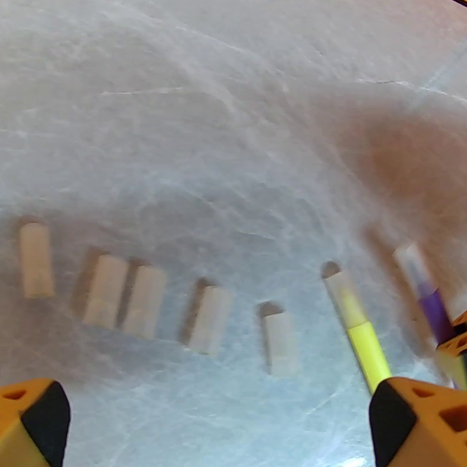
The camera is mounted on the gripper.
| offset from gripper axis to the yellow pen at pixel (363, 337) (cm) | 10.2 right, then 9.0 down |
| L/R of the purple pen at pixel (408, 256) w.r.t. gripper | right |
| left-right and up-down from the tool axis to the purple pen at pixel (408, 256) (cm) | 13.7 right, then 5.4 down |
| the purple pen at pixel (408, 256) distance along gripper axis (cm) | 12.2 |
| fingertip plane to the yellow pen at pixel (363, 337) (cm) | 9.2 |
